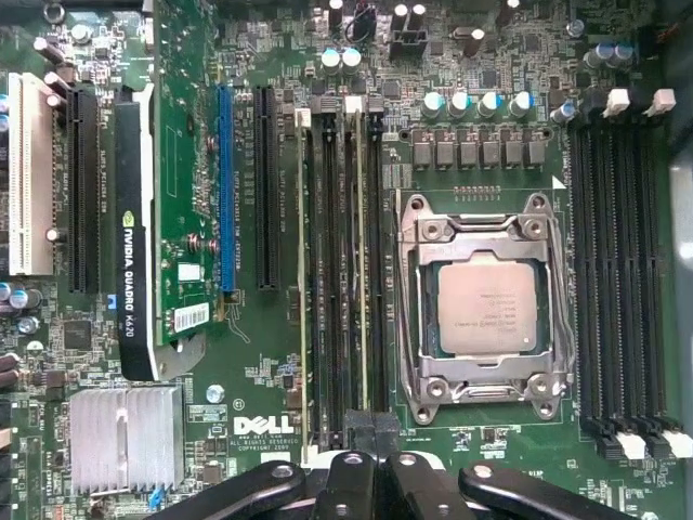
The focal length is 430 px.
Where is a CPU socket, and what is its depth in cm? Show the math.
Pixel: (487, 308)
Edge pixels: (481, 215), (488, 402)
Size in pixels = sqrt((488 - 481)**2 + (402 - 215)**2) = 187 px
Real size ~ 8.3 cm
Distance from the camera = focal length * real size / size in pixels = 430 * 8.3 / 187 = 19.1 cm
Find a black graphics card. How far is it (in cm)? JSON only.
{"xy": [134, 237], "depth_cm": 12.4}
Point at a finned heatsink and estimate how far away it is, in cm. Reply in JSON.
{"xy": [125, 433], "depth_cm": 18.1}
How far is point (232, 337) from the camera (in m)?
0.193
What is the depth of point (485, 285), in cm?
18.9
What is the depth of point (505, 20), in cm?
19.5
